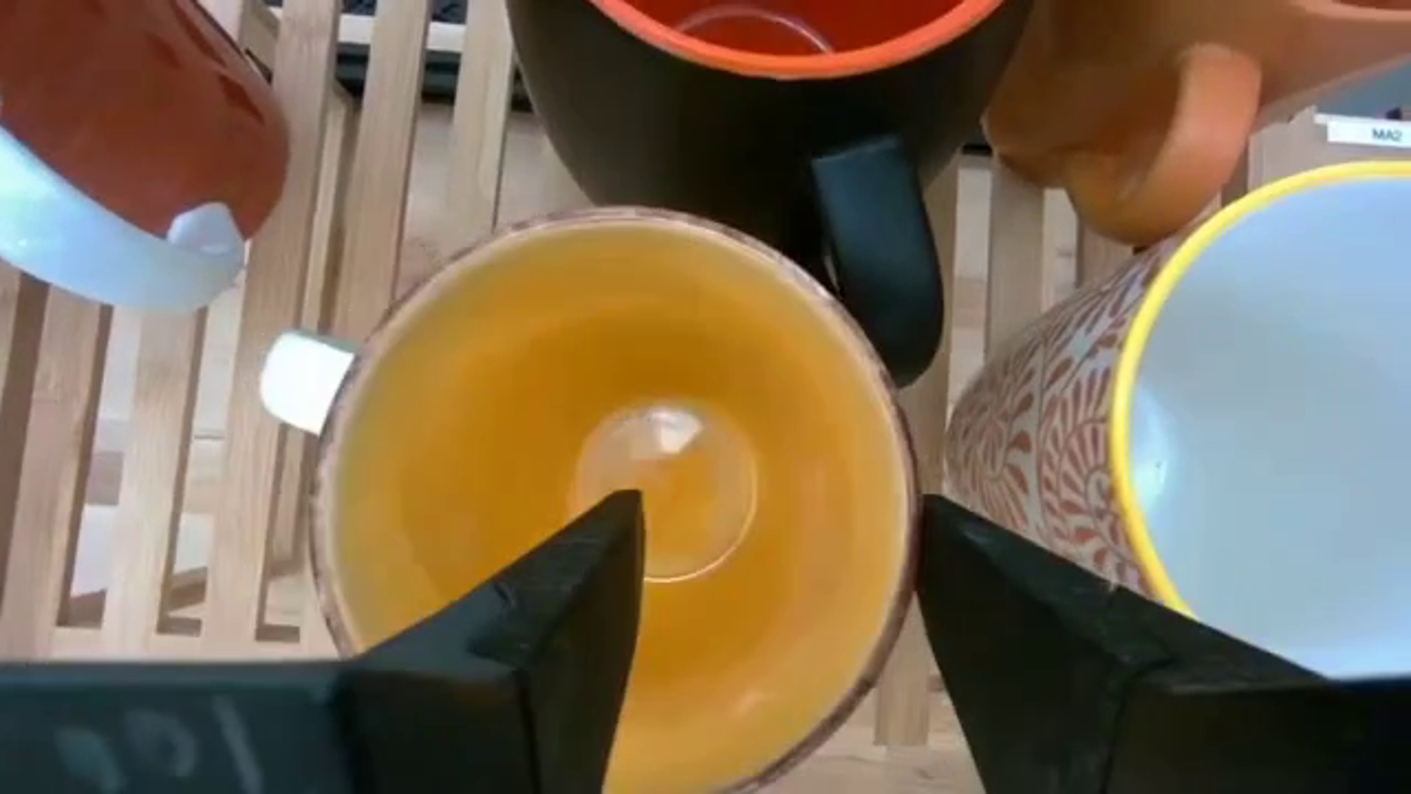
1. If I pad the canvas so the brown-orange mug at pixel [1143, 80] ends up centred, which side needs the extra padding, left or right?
right
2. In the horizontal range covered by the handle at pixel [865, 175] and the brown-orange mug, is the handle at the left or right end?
left
